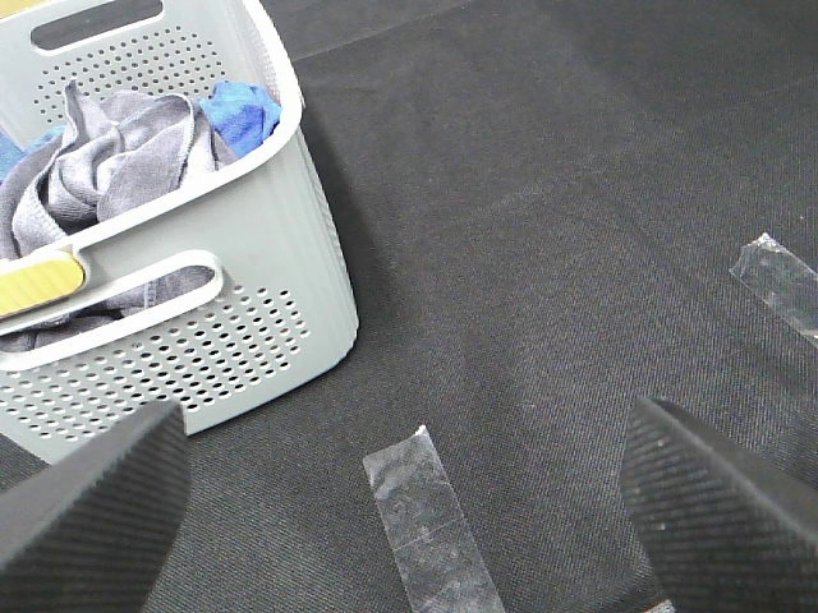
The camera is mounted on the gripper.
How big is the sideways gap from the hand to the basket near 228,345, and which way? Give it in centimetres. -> It comes to 10 cm to the left.
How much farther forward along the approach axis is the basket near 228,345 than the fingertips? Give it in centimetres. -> 23 cm in the pointing direction.
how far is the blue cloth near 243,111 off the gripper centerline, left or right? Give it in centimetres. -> Estimate: 13 cm to the left.
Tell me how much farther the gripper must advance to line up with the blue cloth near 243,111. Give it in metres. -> About 0.43 m, forward only.
